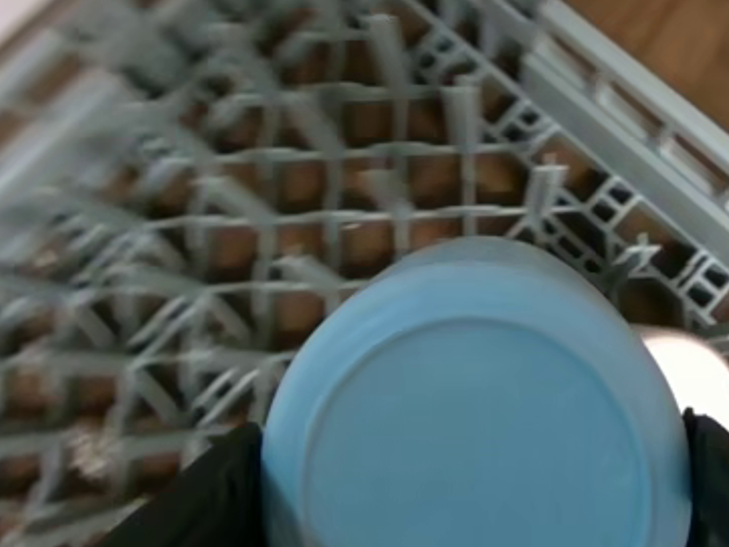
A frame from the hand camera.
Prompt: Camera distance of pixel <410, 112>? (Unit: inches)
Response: 14.5

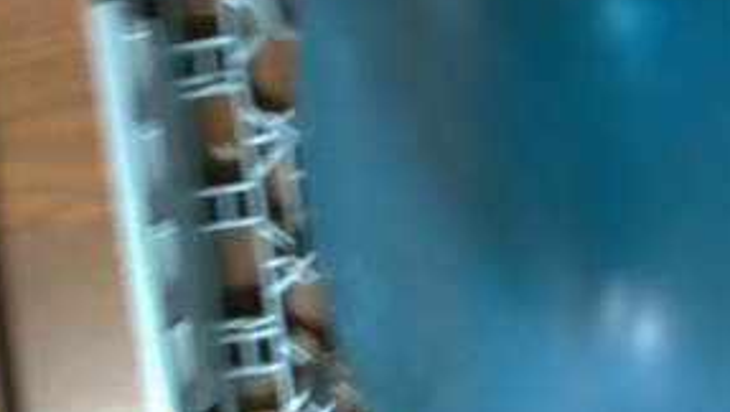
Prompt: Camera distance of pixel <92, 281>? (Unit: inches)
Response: 15.1

